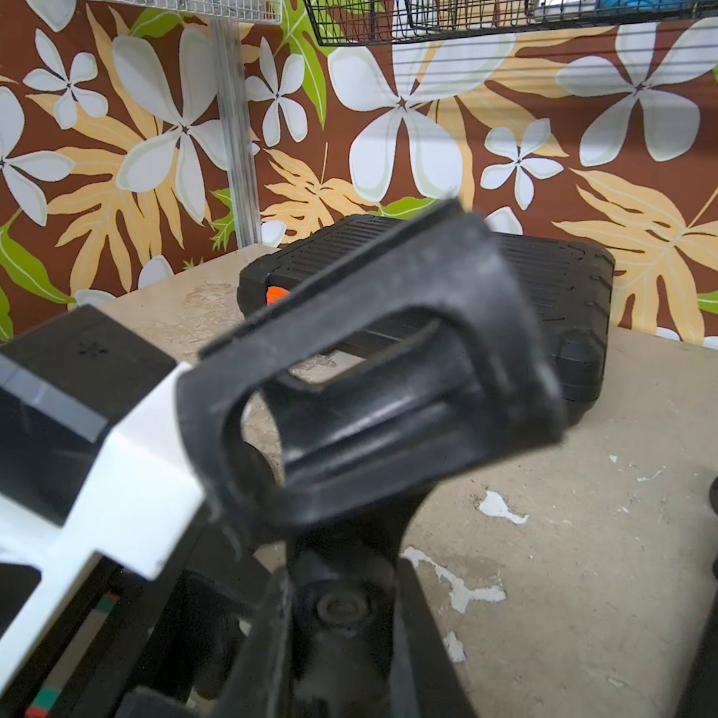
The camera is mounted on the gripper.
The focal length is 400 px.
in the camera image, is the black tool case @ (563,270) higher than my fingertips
yes
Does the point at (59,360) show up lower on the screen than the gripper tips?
no
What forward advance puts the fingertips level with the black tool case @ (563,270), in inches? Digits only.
13.8
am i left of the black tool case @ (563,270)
yes
